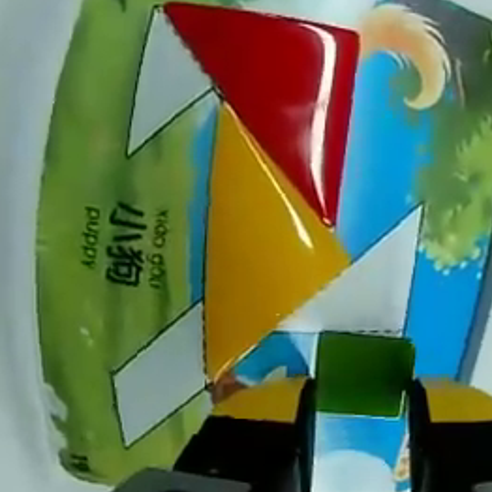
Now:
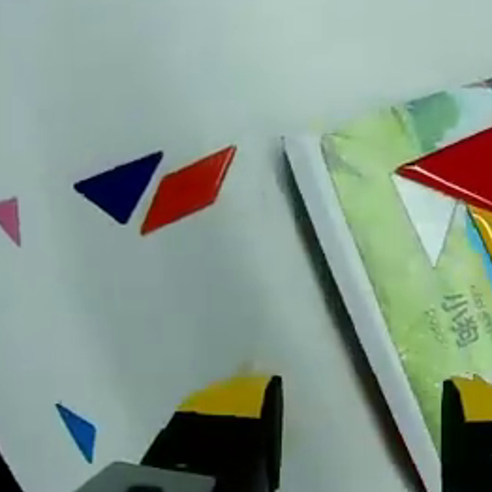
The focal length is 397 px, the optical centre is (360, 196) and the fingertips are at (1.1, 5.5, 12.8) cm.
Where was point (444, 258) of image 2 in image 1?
[146, 151]
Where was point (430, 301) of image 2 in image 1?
[100, 196]
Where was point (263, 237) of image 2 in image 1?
[13, 23]
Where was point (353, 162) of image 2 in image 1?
out of view
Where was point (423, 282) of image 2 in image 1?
[104, 166]
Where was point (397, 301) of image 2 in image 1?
[64, 169]
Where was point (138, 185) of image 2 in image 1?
out of view
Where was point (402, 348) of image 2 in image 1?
[43, 235]
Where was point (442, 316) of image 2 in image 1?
[104, 226]
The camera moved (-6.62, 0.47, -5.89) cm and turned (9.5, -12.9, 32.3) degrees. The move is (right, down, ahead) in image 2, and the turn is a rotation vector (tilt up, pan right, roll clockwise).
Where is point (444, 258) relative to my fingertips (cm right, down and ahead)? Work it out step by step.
In image 1: (146, 151)
Lens distortion: too large to triangulate
Estimated depth ≈ 16.8 cm
Right of the camera = (x − centre x) × depth / focal length = (444 − 360) × 16.8 / 397 = 3.6 cm
Down from the camera = (y − centre y) × depth / focal length = (258 − 196) × 16.8 / 397 = 2.6 cm
Offset = (right, down, depth) − fingertips = (3.6, 2.6, 16.8) − (1.1, 5.5, 12.8) = (2.5, -2.9, 4.0) cm
Would closing now pinch that exact spot? no
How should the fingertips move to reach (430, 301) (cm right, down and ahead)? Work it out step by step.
In image 1: (100, 196)
Lens distortion: too large to triangulate
Estimated depth ≈ 16.4 cm
Right of the camera ≈ 3.0 cm
Down from the camera ≈ 4.5 cm
Offset = (right, down, depth) − fingertips = (3.0, 4.5, 16.4) − (1.1, 5.5, 12.8) = (1.9, -1.0, 3.6) cm
Would closing now pinch that exact spot? no
